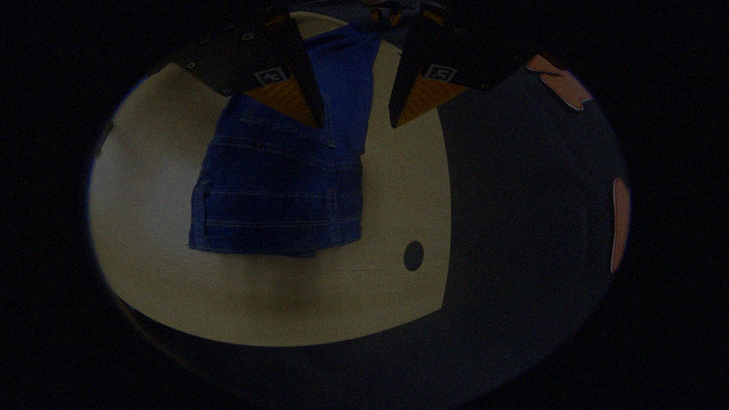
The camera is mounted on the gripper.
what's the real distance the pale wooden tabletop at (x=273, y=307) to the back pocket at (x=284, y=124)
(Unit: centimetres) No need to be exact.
21 cm

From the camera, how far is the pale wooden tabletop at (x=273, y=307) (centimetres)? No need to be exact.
14 cm

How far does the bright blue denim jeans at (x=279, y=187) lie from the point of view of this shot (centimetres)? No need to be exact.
16 cm

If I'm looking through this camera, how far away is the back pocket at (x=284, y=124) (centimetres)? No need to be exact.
16 cm

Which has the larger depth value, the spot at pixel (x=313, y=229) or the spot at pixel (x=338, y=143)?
The spot at pixel (x=338, y=143)

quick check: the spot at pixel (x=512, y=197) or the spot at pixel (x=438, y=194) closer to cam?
The spot at pixel (x=512, y=197)

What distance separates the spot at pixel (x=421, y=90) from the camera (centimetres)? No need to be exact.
9 cm

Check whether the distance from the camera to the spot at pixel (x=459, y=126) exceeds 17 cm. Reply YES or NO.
YES

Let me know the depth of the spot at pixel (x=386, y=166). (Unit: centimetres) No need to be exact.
27 cm

